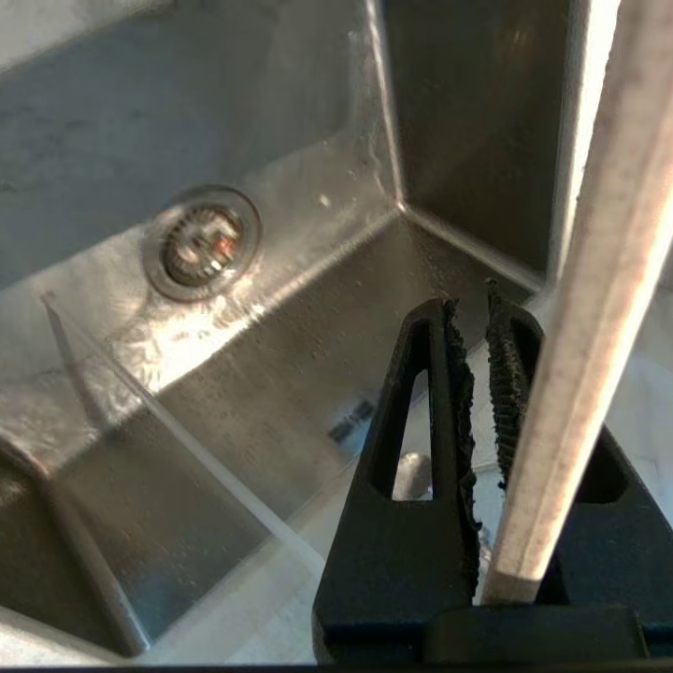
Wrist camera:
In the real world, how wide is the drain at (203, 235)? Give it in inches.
4.5 in

